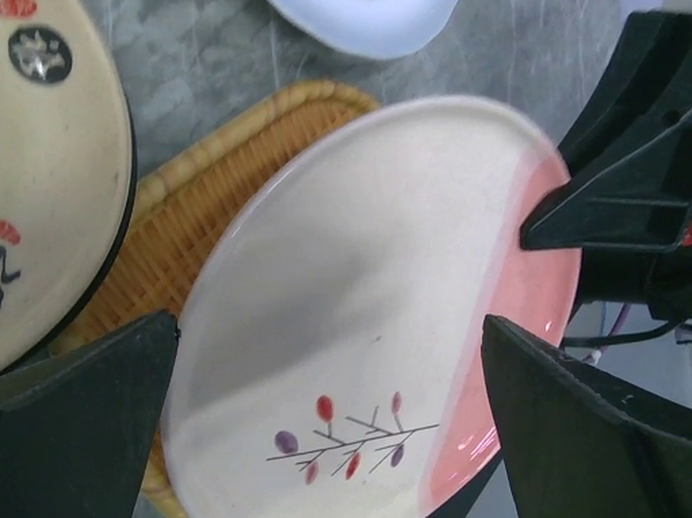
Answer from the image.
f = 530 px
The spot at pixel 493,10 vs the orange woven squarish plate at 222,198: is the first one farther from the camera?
Yes
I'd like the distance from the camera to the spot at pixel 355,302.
~0.208 m
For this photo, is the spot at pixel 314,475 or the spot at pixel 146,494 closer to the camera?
The spot at pixel 146,494
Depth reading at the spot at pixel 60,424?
~0.089 m
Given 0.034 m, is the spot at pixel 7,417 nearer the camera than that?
No
